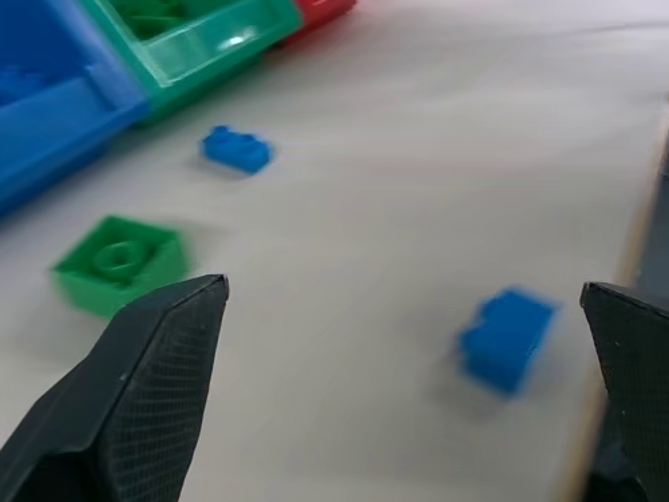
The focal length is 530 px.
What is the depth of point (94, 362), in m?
0.066
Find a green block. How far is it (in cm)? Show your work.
Location: (129, 257)
Opposite edges: (62, 291), (176, 231)
Apparent size = √((176 − 62)² + (291 − 231)²) = 129 px
Physical size ≈ 4.3 cm
Depth = focal length × physical size / apparent size = 530 × 4.3 / 129 = 17.7 cm
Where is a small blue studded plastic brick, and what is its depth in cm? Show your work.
Location: (238, 150)
Opposite edges: (230, 165), (242, 134)
Apparent size = √((242 − 230)² + (165 − 134)²) = 33 px
Physical size ≈ 1.6 cm
Depth = focal length × physical size / apparent size = 530 × 1.6 / 33 = 25.7 cm
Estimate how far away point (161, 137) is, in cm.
26.5
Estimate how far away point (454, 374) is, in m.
0.164
